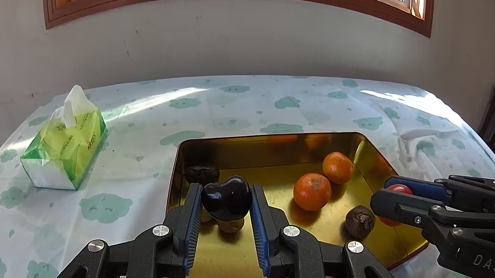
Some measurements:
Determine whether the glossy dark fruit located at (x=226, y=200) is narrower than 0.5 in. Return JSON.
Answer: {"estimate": false}
